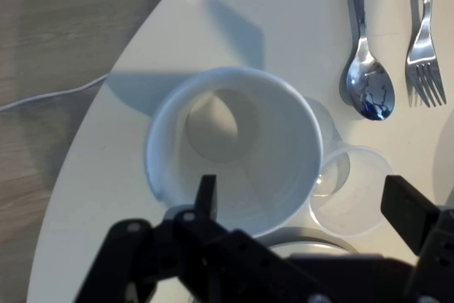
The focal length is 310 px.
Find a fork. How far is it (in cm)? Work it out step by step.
Pixel: (425, 58)
Edge pixels: (407, 56), (435, 52)
Apparent size = sqrt((435 - 407)^2 + (56 - 52)^2) = 28 px
Real size: about 2.4 cm
Depth = focal length * real size / apparent size = 310 * 2.4 / 28 = 26.6 cm
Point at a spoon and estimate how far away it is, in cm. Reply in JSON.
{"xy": [370, 86], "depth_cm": 25.3}
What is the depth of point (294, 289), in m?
0.07
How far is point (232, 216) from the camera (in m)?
0.18
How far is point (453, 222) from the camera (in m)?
0.11
